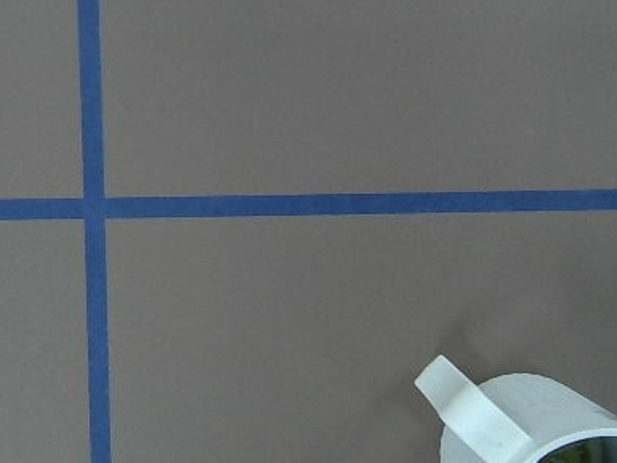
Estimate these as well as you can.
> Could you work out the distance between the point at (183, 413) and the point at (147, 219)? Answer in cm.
9.6 centimeters
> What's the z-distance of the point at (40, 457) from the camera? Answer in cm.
35.0 centimeters
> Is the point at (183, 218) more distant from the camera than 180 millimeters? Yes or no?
yes
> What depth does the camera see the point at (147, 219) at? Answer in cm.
34.7 centimeters
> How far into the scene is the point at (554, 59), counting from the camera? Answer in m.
0.356 meters
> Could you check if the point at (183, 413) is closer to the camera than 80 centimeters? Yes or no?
yes
